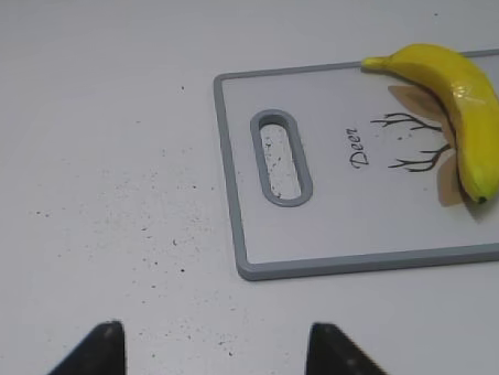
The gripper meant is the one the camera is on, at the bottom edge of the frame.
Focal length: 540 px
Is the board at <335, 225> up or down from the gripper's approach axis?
down

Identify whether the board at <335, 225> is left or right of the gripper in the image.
right

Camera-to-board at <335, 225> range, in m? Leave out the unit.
0.405

